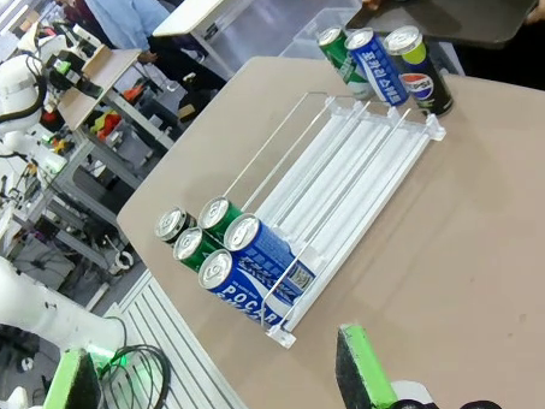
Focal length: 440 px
<question>Would a ruler show the blue can at (261,253) as wider than 7 centimeters?
a: Yes
b: No</question>
<answer>b: No</answer>
<question>Of the two, the dark tray and the blue can at (261,253), which one is farther back?
a: the blue can
b: the dark tray</question>
<answer>b: the dark tray</answer>
<question>Estimate the distance from the camera to the rack.
a: 162.0 centimeters
b: 67.4 centimeters
c: 104.5 centimeters</question>
<answer>b: 67.4 centimeters</answer>
